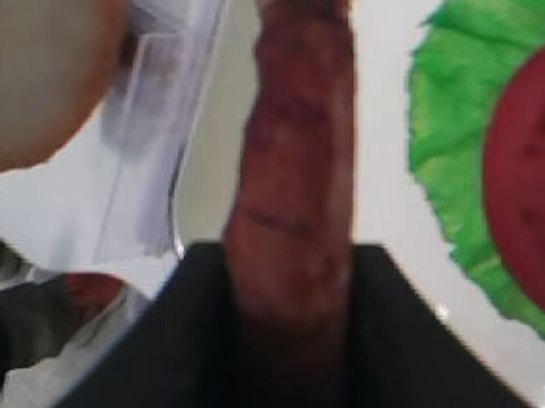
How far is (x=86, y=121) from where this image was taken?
13.47 inches

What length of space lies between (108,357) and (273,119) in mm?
32

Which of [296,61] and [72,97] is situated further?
[72,97]

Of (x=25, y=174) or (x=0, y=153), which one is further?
(x=25, y=174)

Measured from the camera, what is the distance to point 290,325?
10.1cm

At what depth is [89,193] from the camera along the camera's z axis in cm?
38.2

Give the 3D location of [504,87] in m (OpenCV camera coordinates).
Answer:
(0.059, -0.029, 0.231)

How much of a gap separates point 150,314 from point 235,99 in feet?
0.692

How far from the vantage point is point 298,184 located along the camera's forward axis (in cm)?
10.1

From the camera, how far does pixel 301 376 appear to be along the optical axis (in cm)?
10.3

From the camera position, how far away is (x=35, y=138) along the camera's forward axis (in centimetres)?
32.7

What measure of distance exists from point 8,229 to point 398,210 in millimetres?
208

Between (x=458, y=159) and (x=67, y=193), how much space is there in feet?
0.665

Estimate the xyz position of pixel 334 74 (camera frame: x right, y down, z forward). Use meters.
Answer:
(0.007, -0.015, 0.107)

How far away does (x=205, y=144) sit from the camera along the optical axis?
30.6 cm

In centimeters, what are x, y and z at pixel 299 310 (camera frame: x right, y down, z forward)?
(0.3, 1.1, 10.1)

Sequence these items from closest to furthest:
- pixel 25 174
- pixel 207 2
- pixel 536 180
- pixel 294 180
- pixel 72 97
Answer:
pixel 294 180, pixel 536 180, pixel 207 2, pixel 72 97, pixel 25 174

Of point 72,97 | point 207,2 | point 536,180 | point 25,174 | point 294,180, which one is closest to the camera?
point 294,180

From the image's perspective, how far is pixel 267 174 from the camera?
0.335 ft

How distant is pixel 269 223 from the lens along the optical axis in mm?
101

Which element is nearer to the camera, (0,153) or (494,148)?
(494,148)

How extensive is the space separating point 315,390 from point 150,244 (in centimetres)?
23.9
